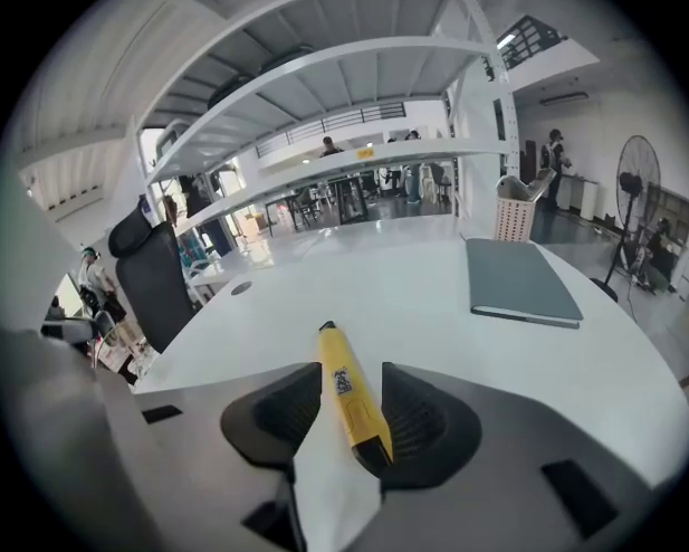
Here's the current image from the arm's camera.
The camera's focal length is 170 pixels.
depth at the spot at (364, 349)	175 millimetres.
depth at the spot at (384, 310)	222 millimetres.
depth at the knife at (338, 368)	139 millimetres.
depth at the spot at (437, 191)	3093 millimetres.
depth at the spot at (446, 302)	203 millimetres.
